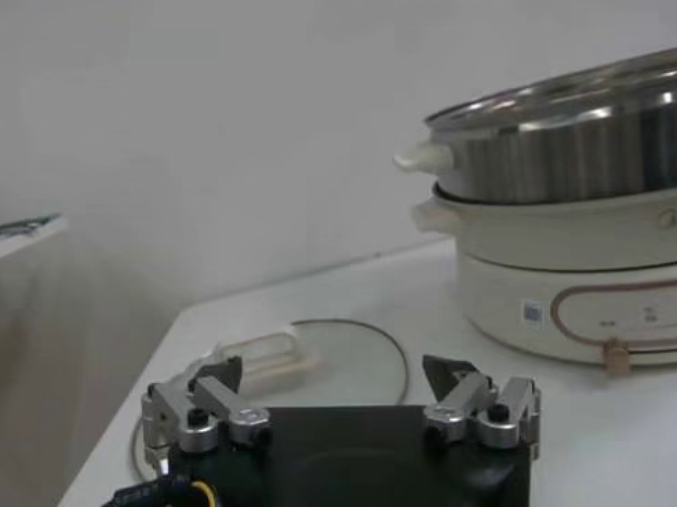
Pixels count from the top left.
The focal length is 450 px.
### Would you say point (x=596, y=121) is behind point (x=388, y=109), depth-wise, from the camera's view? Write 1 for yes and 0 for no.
0

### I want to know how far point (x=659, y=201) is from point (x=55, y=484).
Best guess: 1077 mm.

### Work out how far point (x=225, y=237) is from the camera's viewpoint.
I'd estimate 753 mm.

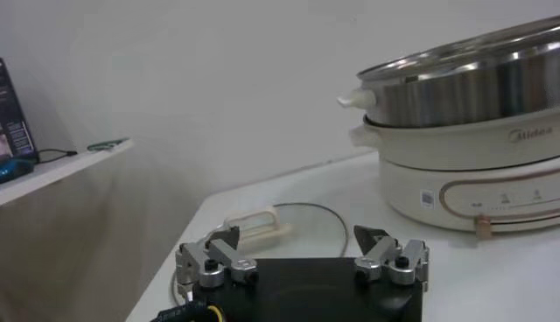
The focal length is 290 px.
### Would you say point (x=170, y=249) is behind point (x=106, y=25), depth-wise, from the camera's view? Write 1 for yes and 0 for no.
1

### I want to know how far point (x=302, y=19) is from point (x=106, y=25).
Best guess: 467 mm.

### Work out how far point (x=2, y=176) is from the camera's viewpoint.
I'd estimate 470 mm.

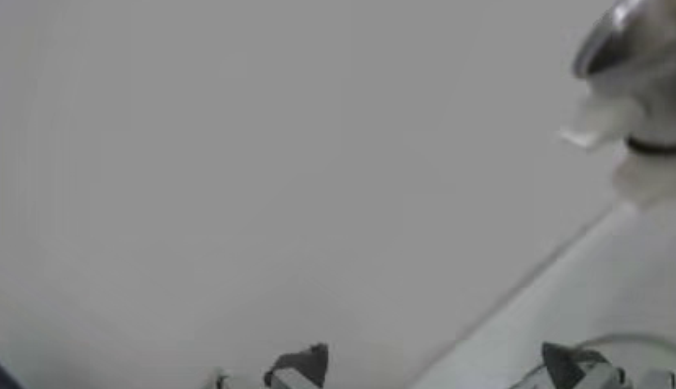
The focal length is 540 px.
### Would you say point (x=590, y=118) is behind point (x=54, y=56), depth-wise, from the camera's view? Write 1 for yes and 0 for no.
0

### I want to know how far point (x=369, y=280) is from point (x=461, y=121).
Best guess: 243 mm.

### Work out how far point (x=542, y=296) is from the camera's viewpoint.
I'd estimate 631 mm.

